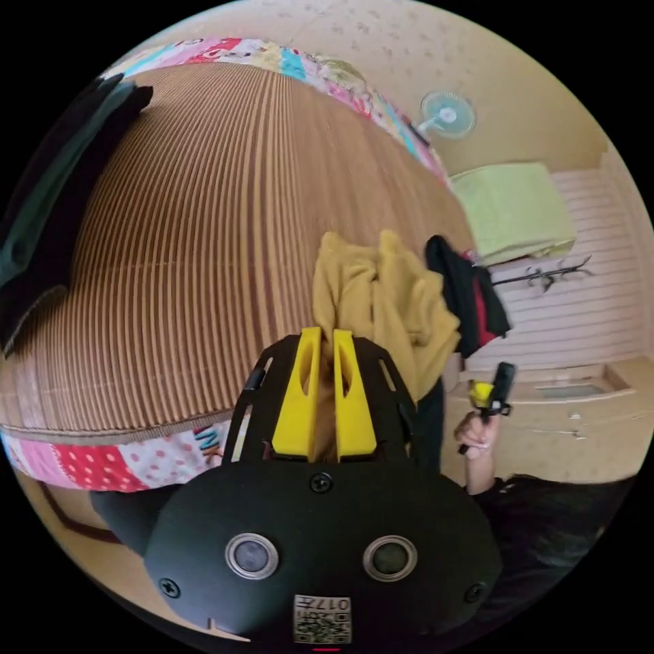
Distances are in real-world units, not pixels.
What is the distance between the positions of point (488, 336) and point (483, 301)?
0.13 meters

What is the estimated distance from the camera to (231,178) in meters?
0.18

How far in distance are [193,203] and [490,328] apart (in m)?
0.85

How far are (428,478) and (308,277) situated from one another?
0.24 metres

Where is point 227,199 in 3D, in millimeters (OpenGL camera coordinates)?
(-125, 163, -182)

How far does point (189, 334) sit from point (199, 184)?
0.18 m

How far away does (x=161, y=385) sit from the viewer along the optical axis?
0.439 feet

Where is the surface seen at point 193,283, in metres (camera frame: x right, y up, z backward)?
(-0.137, 0.049, -0.161)

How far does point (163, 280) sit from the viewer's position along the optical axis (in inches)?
5.60

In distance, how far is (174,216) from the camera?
0.14 meters

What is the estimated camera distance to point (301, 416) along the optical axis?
7.1 centimetres

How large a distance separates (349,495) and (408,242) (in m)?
0.51

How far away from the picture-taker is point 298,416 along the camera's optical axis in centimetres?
7.0

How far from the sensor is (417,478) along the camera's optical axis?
4.5cm

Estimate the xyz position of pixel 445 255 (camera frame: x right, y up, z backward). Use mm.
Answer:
(295, 197, -416)

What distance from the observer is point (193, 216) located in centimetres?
15.8

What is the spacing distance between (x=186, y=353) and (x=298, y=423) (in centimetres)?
15.2

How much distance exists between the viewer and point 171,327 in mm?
146

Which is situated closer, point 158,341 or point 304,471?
point 304,471

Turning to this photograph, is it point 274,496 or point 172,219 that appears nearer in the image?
point 274,496
